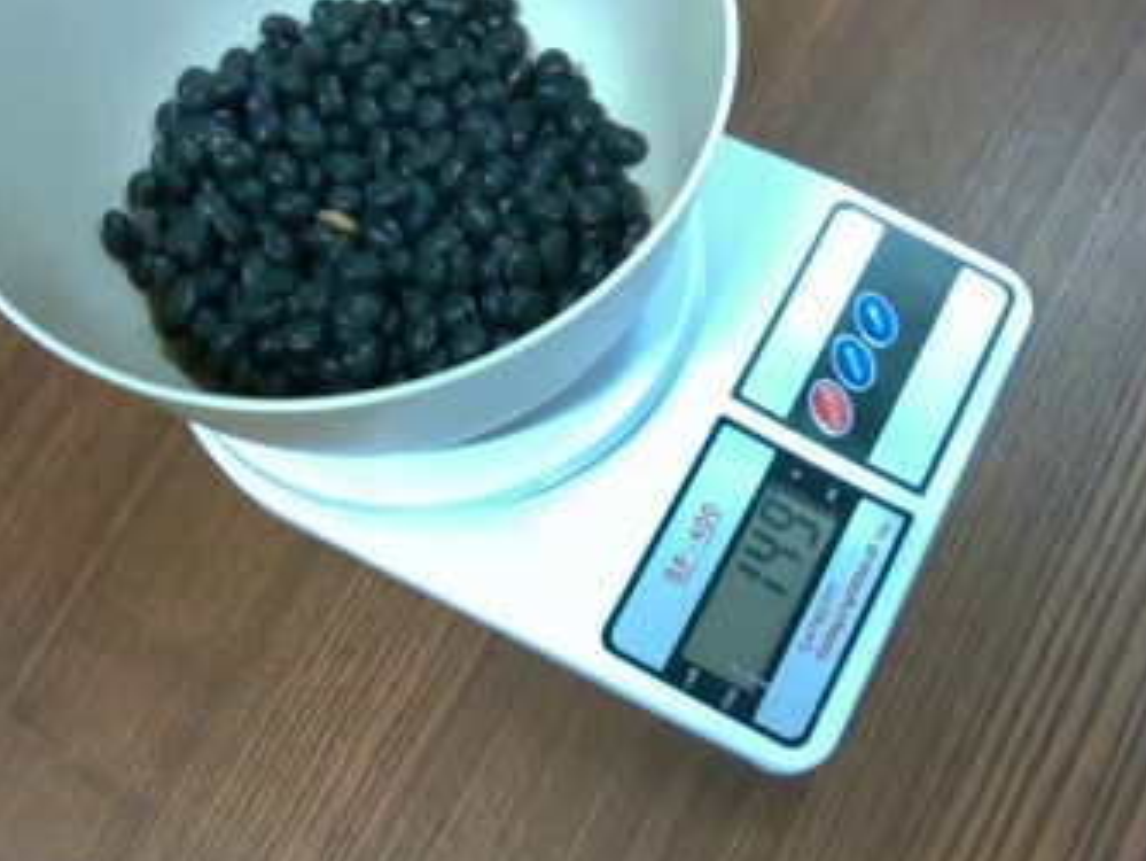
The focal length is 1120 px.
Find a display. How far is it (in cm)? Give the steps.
Location: (793, 528)
Edges: (718, 677), (806, 501)
Span in pixels = sqrt((806 - 718)^2 + (677 - 501)^2) = 197 px
True span: about 5.0 cm
Depth = focal length * true span / span in pixels = 1120 * 5.0 / 197 = 28.4 cm
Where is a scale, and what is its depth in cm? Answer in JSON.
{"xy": [676, 528], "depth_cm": 27.9}
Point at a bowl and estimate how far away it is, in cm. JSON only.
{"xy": [73, 18], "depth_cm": 25.7}
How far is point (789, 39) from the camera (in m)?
0.35
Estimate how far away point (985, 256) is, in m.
0.33
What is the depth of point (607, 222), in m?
0.27
